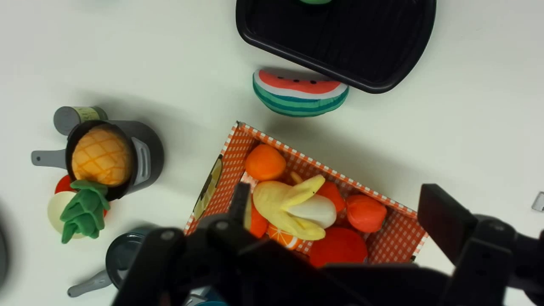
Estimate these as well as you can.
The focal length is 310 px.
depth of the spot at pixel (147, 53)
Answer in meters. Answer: 0.485 m
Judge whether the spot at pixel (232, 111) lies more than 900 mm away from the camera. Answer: no
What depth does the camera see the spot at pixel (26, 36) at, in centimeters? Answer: 50.9 cm
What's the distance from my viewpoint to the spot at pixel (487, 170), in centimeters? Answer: 43.5 cm
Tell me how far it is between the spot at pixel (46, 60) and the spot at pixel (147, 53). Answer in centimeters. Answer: 17.5 cm
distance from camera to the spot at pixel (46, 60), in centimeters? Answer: 51.0 cm
